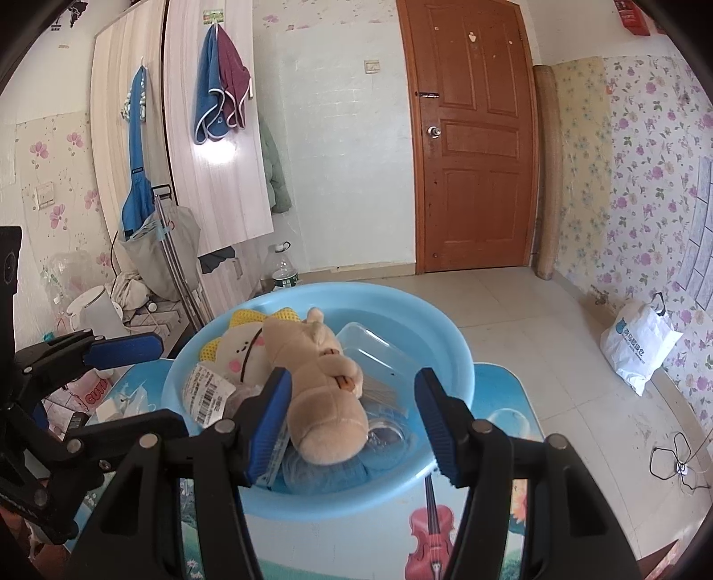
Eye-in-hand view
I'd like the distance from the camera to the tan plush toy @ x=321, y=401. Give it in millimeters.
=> 131 millimeters
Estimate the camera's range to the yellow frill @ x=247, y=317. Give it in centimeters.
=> 24.3 centimeters
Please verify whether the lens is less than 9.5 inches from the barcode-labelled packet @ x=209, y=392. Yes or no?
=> yes
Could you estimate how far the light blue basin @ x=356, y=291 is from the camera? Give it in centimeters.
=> 30.3 centimeters
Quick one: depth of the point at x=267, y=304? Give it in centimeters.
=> 29.8 centimeters
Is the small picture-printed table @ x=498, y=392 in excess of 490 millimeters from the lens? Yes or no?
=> no
